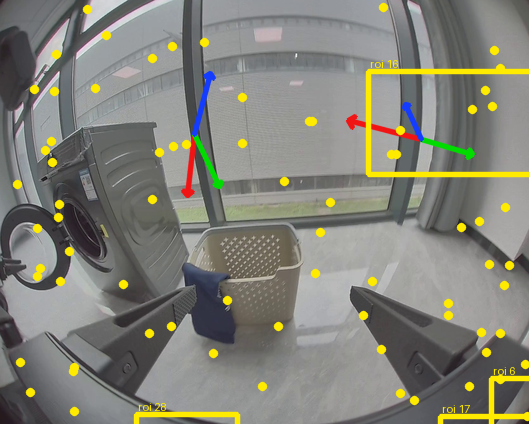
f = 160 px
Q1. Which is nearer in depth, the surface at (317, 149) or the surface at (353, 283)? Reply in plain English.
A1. Going with the surface at (353, 283).

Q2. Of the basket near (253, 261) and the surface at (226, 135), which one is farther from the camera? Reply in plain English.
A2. The surface at (226, 135) sits farther back.

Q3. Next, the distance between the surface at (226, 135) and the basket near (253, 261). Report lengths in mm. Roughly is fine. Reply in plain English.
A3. Estimated: 832 mm.

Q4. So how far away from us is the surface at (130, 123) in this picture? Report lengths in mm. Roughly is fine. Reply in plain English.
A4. Looks like 503 mm.

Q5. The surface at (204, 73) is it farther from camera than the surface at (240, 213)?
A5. Nope

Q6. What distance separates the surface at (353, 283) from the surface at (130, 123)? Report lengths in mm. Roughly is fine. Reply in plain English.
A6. Approximately 1261 mm.

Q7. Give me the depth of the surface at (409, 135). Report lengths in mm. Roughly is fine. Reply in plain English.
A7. Depth: 892 mm.

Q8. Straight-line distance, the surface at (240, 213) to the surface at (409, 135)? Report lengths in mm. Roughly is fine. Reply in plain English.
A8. ~1458 mm

